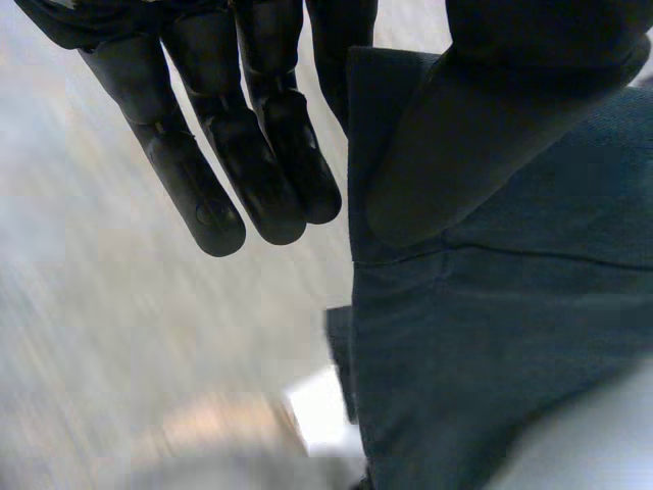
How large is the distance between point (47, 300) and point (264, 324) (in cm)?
28.6

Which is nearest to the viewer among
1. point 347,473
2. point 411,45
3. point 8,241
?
point 347,473

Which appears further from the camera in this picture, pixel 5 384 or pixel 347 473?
pixel 5 384

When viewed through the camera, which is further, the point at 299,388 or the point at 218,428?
the point at 299,388

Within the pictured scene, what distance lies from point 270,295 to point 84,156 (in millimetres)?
312

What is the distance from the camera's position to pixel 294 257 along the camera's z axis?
60.8 cm

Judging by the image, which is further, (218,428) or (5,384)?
(5,384)

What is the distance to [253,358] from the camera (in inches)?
23.38

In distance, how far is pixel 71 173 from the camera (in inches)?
20.41

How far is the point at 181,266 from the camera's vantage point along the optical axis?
0.56 metres

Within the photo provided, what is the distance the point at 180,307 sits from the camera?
562mm

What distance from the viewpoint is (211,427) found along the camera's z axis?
0.37 meters

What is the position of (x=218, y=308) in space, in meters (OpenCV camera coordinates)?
(-0.157, 0.087, 0.577)

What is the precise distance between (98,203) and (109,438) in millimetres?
319

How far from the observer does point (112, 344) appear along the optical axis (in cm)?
53.9

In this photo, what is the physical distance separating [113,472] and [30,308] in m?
0.25

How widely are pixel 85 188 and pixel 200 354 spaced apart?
273mm

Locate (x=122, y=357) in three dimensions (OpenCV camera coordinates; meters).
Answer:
(-0.279, 0.149, 0.543)

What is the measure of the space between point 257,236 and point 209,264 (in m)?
0.08

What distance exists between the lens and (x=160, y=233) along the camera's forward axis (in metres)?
0.55

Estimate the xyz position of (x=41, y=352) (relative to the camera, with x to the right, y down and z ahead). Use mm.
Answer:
(-371, 135, 515)

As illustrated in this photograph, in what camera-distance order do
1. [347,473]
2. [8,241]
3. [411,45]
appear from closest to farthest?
[347,473] < [8,241] < [411,45]

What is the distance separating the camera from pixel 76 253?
523 millimetres
